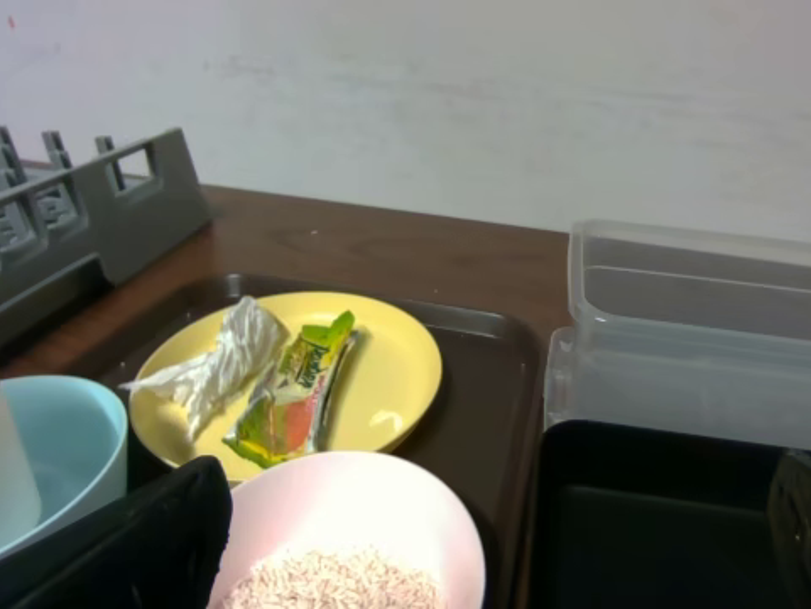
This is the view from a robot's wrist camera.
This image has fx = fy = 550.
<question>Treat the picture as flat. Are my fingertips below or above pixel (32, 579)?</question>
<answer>above</answer>
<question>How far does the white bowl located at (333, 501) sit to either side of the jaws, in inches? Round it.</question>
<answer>3 inches to the left</answer>
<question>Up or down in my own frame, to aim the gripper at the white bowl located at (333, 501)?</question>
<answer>down</answer>
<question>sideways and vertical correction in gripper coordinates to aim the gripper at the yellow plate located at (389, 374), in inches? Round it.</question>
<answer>3 inches to the left; 5 inches down</answer>
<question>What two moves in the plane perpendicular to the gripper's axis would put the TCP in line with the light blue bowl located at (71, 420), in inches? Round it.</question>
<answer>9 inches to the left; 4 inches down</answer>
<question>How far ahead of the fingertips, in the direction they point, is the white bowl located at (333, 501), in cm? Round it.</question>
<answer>12 centimeters</answer>
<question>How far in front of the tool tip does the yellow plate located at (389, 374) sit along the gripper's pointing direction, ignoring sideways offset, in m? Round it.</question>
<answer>0.25 meters</answer>
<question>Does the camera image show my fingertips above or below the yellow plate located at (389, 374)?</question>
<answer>below</answer>
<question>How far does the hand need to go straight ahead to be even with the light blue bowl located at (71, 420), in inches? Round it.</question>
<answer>6 inches</answer>
